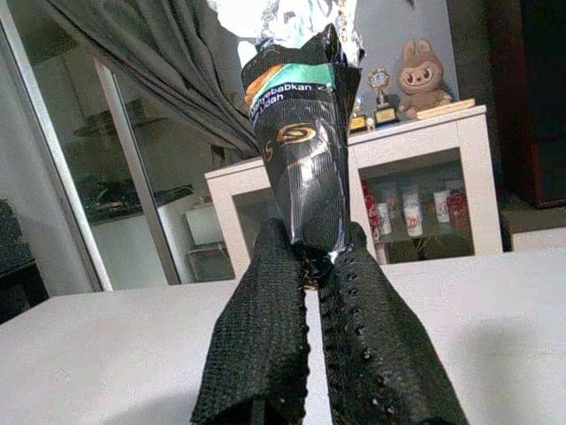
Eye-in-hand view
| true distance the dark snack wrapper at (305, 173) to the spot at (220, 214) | 945 millimetres |
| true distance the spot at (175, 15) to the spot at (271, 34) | 1200 millimetres |
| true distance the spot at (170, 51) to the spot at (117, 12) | 210 millimetres |
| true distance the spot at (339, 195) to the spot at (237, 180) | 904 millimetres |
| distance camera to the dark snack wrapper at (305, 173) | 101 millimetres |
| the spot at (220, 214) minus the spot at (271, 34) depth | 891 millimetres |
